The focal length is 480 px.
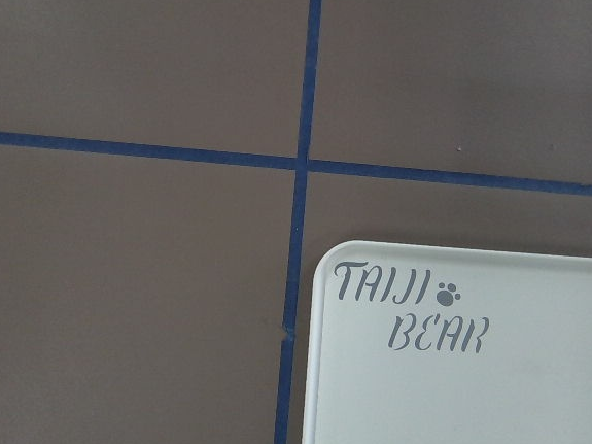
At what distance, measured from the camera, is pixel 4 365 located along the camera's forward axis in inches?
14.45

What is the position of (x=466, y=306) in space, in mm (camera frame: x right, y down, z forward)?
(138, 68, 390)

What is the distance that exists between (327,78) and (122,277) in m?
0.23

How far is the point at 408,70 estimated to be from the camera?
393 mm

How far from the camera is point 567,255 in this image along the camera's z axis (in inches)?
15.66

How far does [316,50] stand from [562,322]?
0.30m

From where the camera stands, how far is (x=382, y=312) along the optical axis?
0.39 meters

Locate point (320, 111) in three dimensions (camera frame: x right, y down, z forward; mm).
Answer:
(20, -89, 388)

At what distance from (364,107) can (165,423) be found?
29.7 centimetres

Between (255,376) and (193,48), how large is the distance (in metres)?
0.27

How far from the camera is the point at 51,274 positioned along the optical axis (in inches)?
14.60

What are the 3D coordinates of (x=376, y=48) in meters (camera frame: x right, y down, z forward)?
(0.066, -0.141, 0.392)

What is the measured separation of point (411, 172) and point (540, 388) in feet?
0.67

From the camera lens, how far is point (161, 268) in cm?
37.6

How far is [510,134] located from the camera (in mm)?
397

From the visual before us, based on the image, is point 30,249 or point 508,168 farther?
point 508,168

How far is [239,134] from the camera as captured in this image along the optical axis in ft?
1.26

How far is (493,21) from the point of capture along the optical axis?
15.69 inches

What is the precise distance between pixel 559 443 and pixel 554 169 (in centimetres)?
22.5
